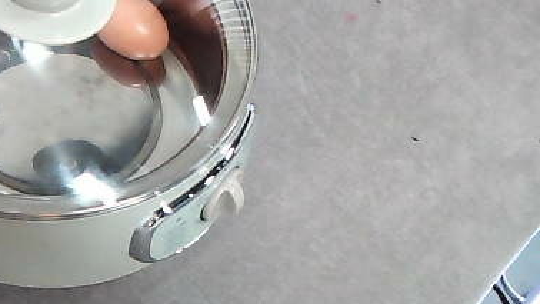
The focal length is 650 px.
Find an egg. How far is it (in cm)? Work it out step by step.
Location: (136, 23)
Endpoints: (124, 57), (151, 2)
Size in pixels = √((151 − 124)² + (57 − 2)²) = 61 px
Actual size ≈ 4.4 cm
Depth = focal length × actual size ÷ size in pixels = 650 × 4.4 ÷ 61 = 46.9 cm
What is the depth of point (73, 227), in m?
0.335
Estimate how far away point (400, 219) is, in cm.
52.4
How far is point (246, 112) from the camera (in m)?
0.383
